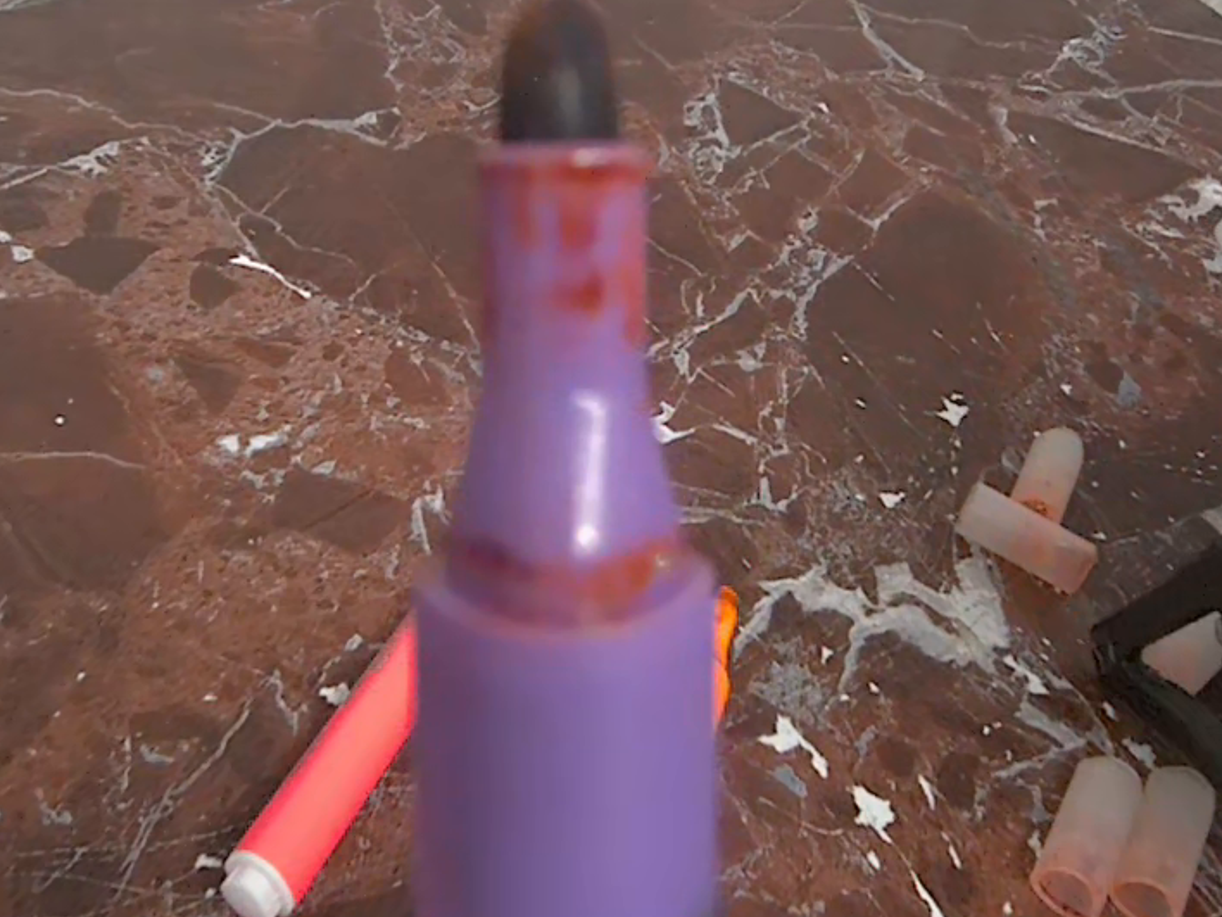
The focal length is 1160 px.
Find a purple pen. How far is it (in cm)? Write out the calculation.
Pixel: (565, 693)
Opposite edges: (416, 664), (720, 665)
Span in pixels = √((720 - 416)² + (665 - 664)²) = 304 px
Actual span ≈ 1.5 cm
Distance = focal length · actual span / span in pixels = 1160 · 1.5 / 304 = 5.7 cm
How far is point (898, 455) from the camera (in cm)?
35.9
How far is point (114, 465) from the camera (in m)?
0.292
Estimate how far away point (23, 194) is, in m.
0.353
